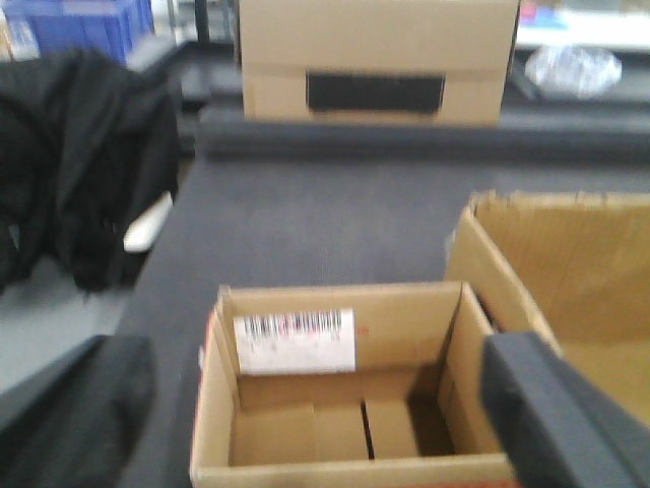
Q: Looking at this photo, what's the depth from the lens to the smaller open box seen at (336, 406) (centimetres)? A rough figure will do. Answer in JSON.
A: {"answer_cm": 48}
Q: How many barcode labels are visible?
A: One
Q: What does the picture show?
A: A gripper's blurry dark fingers are over an open cardboard box with a barcode label, with another open box to the right, a cardboard box at the back and black fabric on the left.
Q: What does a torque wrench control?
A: How tightly a fastener is turned
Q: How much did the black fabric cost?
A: I can't tell its price from a photo.
